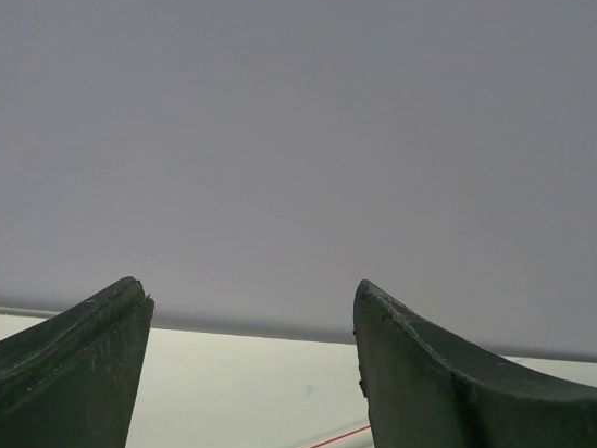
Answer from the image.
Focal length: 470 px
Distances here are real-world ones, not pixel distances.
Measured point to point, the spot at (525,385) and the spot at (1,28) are 16.9 inches apart.
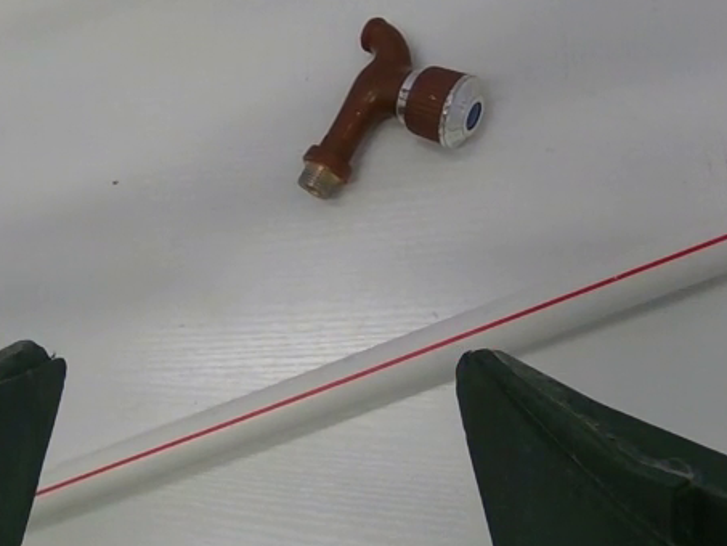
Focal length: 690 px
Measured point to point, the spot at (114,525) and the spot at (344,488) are 5.3 inches apart.
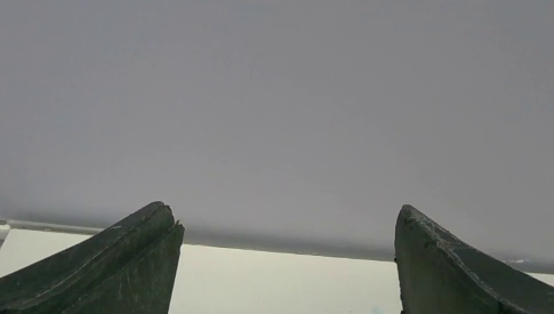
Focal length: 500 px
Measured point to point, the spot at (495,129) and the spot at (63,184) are 18.9 inches apart.
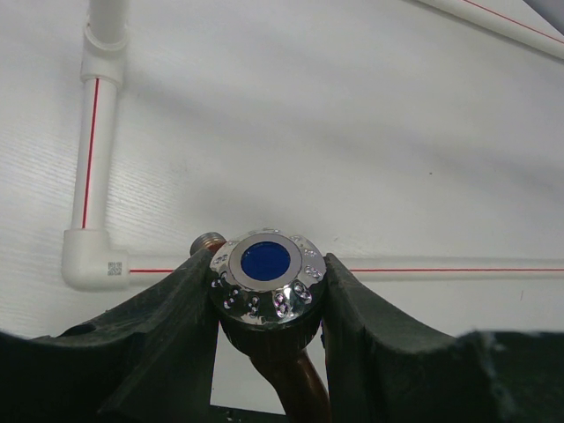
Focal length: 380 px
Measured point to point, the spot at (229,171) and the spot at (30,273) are 7.8 inches apart.
